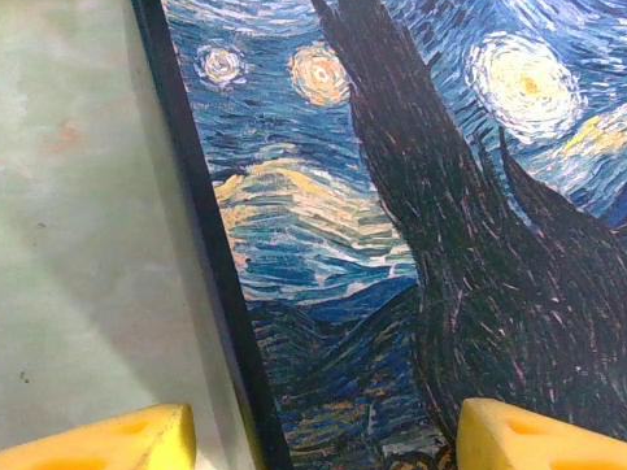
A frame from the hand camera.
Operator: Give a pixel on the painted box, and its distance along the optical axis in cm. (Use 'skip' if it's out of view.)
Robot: x=448, y=186, 11.0 centimetres
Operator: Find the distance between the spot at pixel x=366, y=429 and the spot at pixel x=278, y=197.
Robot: Around 4.5 centimetres.
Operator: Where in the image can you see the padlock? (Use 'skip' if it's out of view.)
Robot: skip
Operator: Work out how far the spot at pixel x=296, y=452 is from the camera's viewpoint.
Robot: Around 8.6 centimetres.
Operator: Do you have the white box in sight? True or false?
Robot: False.
